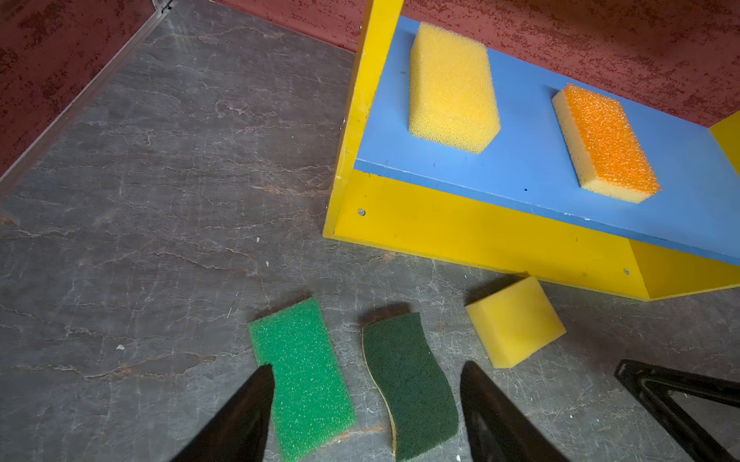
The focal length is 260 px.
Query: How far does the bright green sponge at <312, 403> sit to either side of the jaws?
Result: left 0.049 m
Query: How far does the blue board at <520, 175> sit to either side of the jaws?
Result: right 0.137 m
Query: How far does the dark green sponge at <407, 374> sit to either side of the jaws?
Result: right 0.039 m
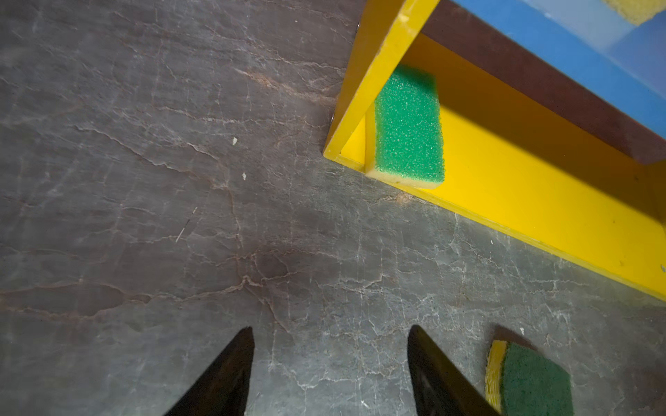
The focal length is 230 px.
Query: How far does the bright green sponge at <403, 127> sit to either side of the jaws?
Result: right 0.064 m
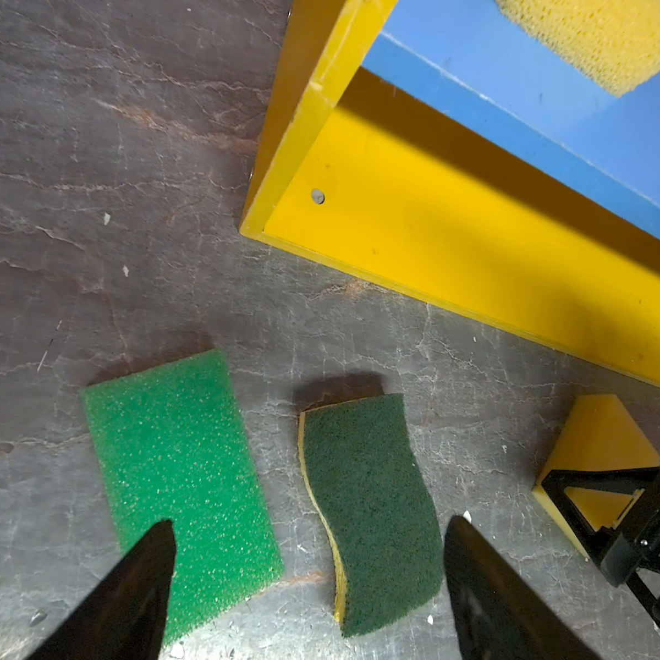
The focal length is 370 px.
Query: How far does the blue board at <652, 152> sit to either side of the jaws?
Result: right 0.140 m
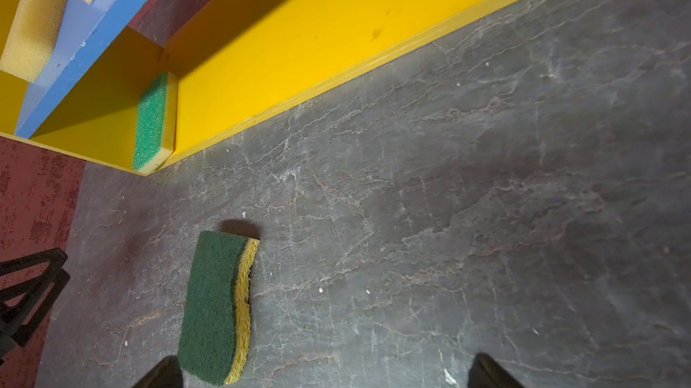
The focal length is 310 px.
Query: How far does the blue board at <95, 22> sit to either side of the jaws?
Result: left 0.151 m
